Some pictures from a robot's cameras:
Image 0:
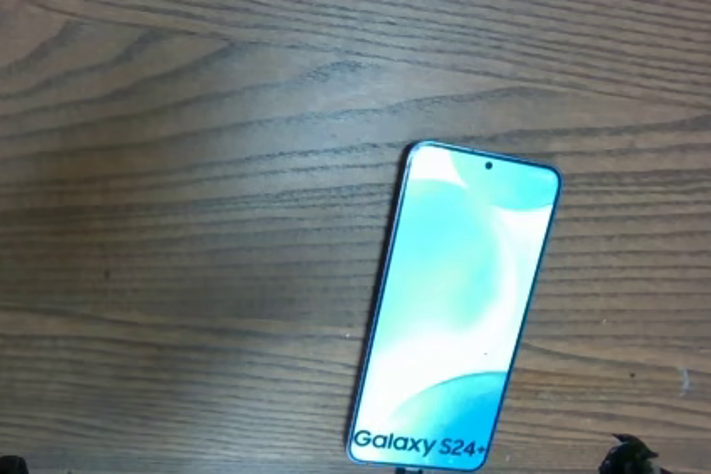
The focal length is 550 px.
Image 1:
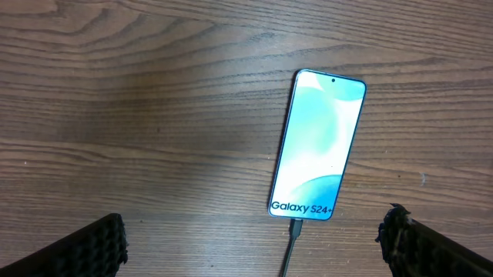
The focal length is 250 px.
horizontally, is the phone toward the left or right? right
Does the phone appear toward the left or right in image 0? right
